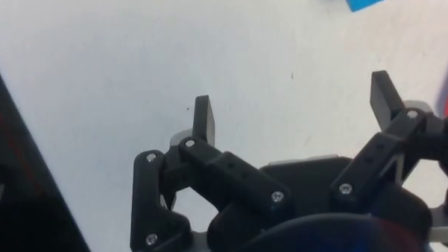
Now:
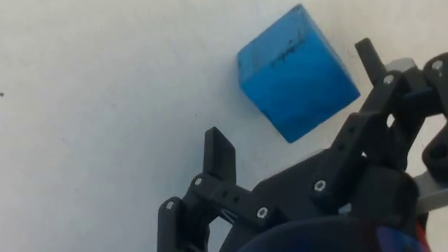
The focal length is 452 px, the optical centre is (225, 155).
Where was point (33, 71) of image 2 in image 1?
out of view
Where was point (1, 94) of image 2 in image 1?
out of view
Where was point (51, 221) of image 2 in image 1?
[123, 47]
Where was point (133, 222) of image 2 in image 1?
[189, 66]
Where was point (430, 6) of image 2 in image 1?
out of view
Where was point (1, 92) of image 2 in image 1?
out of view
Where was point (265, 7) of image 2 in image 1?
out of view
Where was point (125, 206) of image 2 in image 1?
[189, 50]
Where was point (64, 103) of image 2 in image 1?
out of view
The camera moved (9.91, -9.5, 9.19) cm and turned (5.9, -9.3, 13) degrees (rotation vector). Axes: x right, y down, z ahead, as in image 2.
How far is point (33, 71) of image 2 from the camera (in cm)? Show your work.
In image 1: out of view, so can't triangulate
Depth ≈ 29.9 cm
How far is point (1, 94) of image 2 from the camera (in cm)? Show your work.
In image 1: out of view, so can't triangulate
Depth ≈ 31.0 cm
